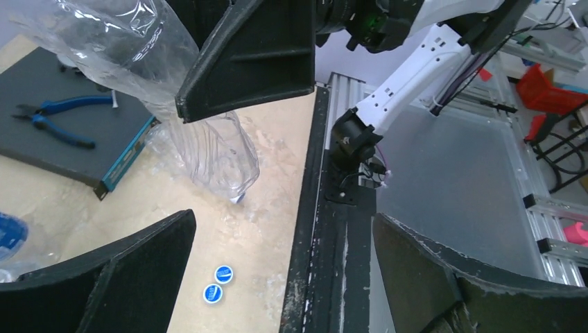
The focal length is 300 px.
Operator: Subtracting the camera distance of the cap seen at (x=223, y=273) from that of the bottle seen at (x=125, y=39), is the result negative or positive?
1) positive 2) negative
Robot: 2
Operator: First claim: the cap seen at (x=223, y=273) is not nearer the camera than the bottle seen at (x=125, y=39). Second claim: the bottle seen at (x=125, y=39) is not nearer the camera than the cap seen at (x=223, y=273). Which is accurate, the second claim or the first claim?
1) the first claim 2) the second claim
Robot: 1
